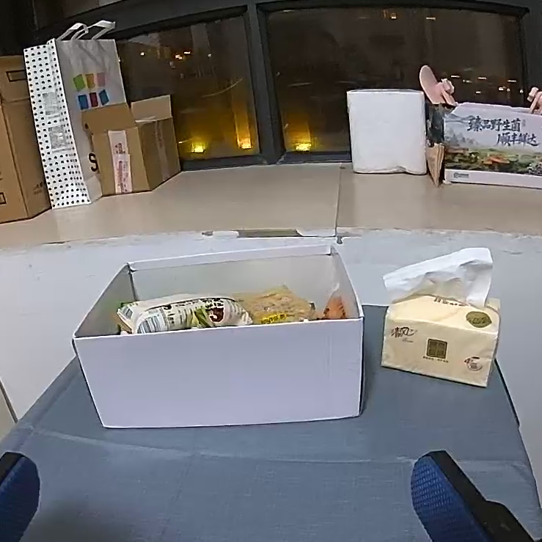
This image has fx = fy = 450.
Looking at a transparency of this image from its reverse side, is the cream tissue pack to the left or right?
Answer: left
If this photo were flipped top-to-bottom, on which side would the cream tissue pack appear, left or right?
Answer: right
